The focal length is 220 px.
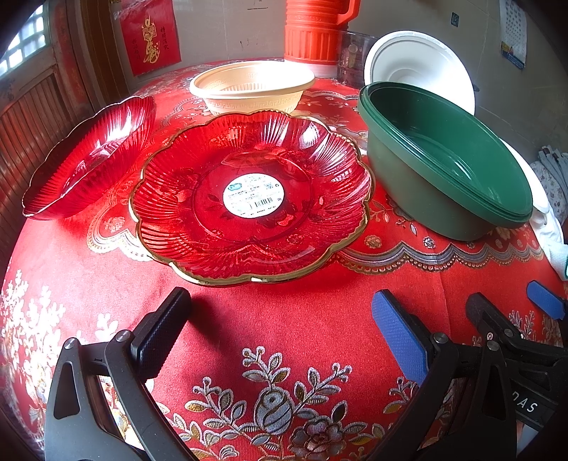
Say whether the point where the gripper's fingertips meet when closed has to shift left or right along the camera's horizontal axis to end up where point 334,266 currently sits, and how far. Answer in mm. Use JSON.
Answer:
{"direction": "right", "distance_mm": 32}

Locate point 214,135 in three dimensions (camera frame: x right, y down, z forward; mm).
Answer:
(-60, -86, 176)

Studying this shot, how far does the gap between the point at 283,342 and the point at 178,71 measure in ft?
2.16

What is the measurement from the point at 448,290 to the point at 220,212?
0.549 feet

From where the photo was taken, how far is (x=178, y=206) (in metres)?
0.14

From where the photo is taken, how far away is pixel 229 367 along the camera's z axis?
9.4cm

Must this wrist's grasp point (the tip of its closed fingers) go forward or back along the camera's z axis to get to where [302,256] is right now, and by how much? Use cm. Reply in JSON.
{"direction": "back", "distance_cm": 2.0}

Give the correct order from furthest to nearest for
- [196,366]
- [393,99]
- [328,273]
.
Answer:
[393,99] → [328,273] → [196,366]

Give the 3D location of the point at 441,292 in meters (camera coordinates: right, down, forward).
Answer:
(0.106, 0.040, 0.113)

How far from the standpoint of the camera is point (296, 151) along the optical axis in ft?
0.58

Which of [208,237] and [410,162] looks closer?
[410,162]

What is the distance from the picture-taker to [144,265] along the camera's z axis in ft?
0.41

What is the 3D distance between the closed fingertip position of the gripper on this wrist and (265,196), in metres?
0.07

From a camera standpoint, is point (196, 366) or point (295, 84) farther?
point (295, 84)

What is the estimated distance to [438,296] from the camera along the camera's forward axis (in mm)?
111

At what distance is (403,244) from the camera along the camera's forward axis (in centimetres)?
13.4

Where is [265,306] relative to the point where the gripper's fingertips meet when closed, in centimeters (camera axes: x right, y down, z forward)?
(-0.9, 0.5, -1.8)

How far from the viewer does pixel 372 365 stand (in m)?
0.09

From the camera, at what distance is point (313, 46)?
10.96 inches

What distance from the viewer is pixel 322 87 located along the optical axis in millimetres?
295

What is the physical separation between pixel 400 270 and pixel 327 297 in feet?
0.17

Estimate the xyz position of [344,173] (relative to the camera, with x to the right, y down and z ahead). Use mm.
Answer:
(44, -41, 145)

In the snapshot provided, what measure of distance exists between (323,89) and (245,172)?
9.36 inches

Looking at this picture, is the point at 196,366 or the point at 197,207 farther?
the point at 197,207

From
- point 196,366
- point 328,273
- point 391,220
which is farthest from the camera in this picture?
point 391,220

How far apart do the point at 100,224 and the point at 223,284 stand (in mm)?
145

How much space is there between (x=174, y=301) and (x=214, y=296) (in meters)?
0.03
